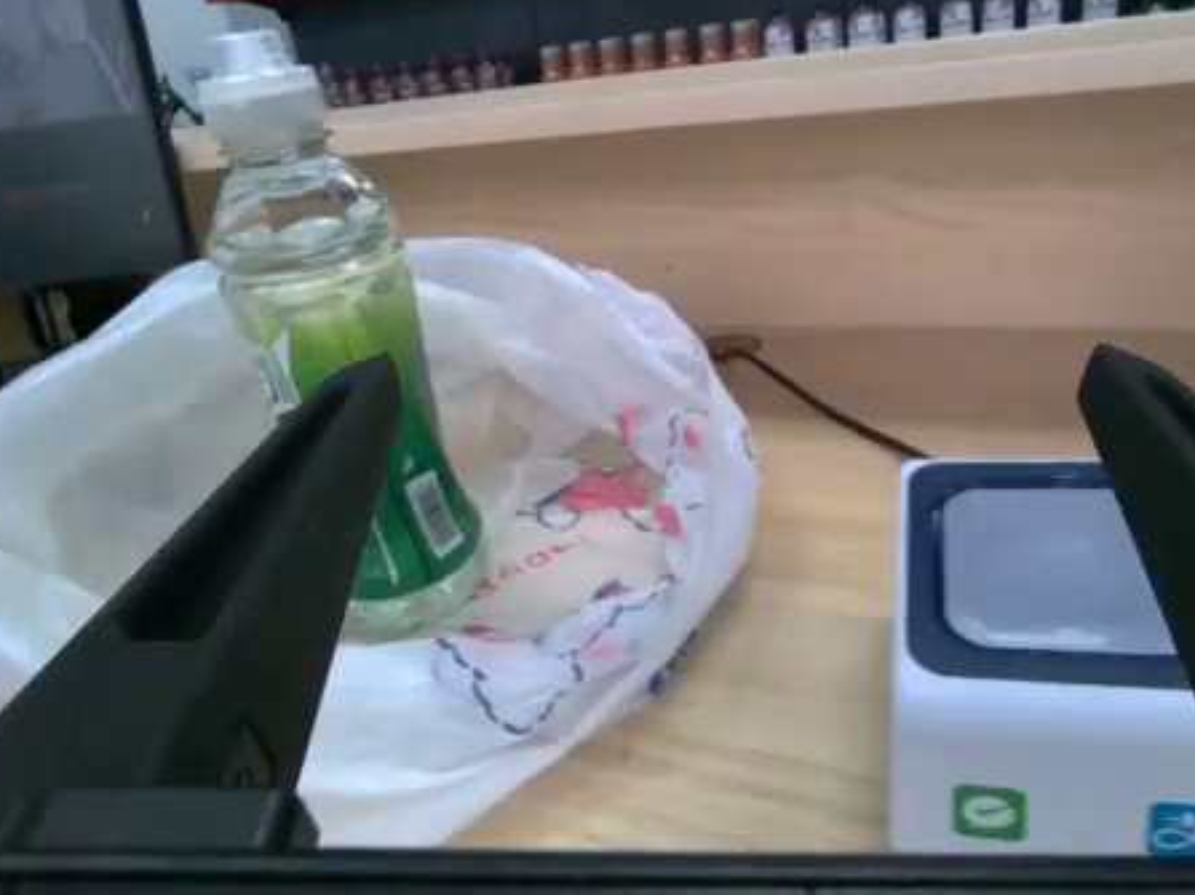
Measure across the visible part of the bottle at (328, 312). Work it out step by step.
True span ≈ 23.1 cm
Opposite edges: (225, 35), (442, 615)
Apparent span = √((442 − 225)² + (615 − 35)²) = 619 px
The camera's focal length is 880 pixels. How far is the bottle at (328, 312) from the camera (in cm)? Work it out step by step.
Distance from the camera = focal length × true span ÷ apparent span = 880 × 23.1 ÷ 619 = 32.8 cm
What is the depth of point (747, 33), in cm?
180.7
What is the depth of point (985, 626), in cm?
23.6
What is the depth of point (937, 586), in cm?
25.1
